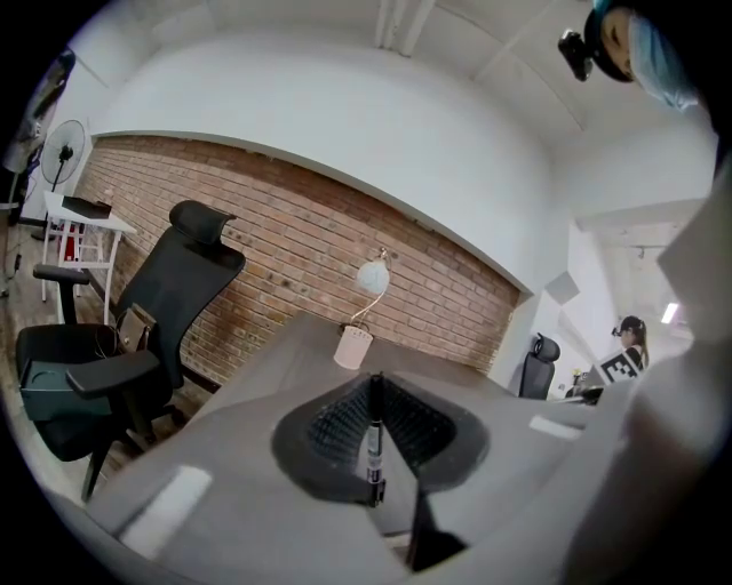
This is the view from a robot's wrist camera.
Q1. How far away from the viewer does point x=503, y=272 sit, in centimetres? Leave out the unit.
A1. 93.6

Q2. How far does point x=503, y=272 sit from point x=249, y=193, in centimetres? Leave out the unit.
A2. 155.3

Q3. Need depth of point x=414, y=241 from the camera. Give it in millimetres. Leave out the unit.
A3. 911

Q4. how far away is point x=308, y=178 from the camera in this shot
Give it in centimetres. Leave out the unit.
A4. 78.0

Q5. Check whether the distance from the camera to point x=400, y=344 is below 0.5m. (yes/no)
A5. no

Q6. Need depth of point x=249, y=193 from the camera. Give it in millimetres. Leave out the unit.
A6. 730

